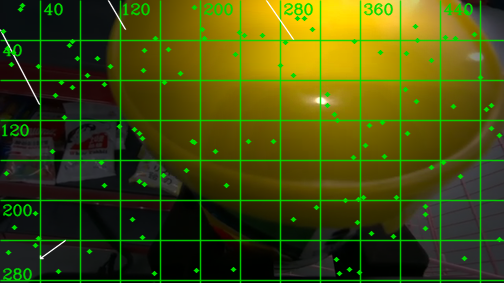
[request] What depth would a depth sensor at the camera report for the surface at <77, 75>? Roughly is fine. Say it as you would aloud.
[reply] Twelve inches
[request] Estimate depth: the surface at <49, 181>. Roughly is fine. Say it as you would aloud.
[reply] Twenty-five inches
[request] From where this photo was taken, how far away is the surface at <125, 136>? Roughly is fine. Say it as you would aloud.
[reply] Twenty-eight inches
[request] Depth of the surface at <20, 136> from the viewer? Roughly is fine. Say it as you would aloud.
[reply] Twenty-six inches
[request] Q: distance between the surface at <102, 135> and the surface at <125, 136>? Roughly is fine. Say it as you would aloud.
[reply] Two inches
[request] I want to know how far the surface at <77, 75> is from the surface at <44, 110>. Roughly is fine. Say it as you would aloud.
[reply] Twenty-two inches
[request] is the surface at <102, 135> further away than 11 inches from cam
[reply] Yes
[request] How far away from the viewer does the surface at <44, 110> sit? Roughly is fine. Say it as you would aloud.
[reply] Twenty-eight inches
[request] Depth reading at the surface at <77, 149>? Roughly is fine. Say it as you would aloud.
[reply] Twenty-six inches
